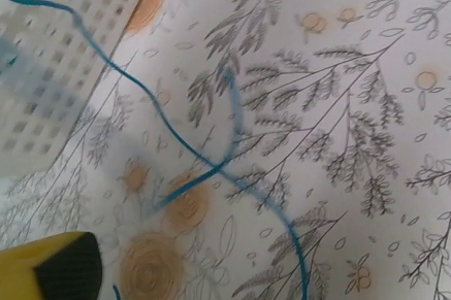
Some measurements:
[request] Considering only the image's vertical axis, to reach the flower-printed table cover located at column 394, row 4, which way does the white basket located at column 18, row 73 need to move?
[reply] up
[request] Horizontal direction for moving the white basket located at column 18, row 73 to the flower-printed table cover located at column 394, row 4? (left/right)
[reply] right
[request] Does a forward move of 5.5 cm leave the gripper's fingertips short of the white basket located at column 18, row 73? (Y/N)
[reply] Y
